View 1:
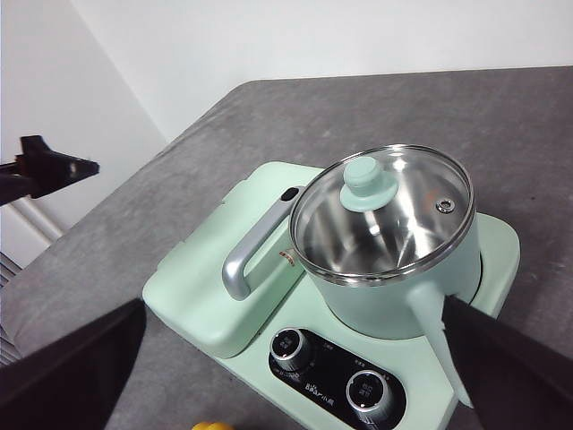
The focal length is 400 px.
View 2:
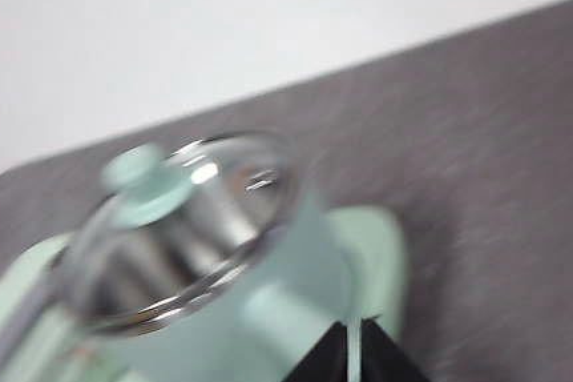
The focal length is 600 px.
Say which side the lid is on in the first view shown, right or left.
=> right
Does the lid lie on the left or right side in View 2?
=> left
